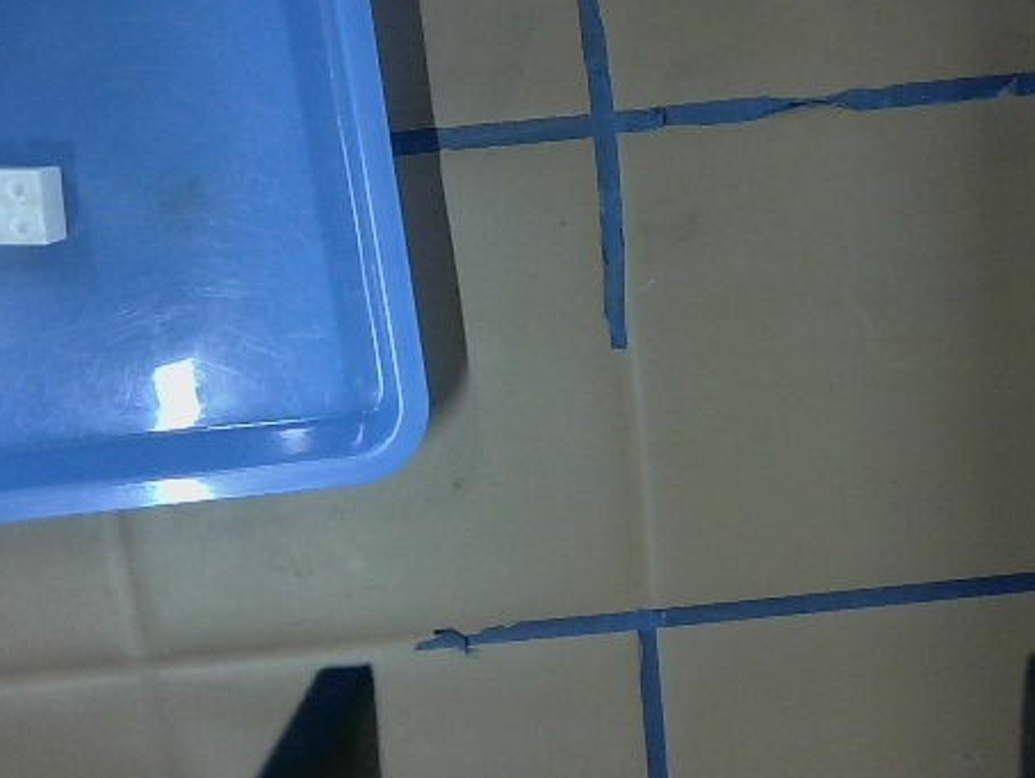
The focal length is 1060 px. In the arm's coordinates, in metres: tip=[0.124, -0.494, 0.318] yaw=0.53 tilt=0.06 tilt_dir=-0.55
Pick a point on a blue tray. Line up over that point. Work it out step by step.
Blue tray: at (147, 26)
Going straight down, the gripper lands at: (623, 313)
Error right in the image ≈ -0.198 m
Error up in the image ≈ 0.130 m
Image right, in the arm's axes = (cos(yaw), sin(yaw)) = (cos(0.53), sin(0.53)) = (0.863, 0.506)
Image up, in the arm's axes = (-sin(yaw), cos(yaw)) = (-0.506, 0.863)
Move = error right · image right + error up · image up = -0.198 · (0.863, 0.506) + 0.130 · (-0.506, 0.863) = (-0.237, 0.012) m
Target = tip + move = (0.124, -0.494) + (-0.237, 0.012) = (-0.113, -0.482) m
Length of the move = √((-0.237)² + 0.012²) = 0.237 m
Lined up already (within 0.02 m)? 0.237 ≥ 0.02, so no
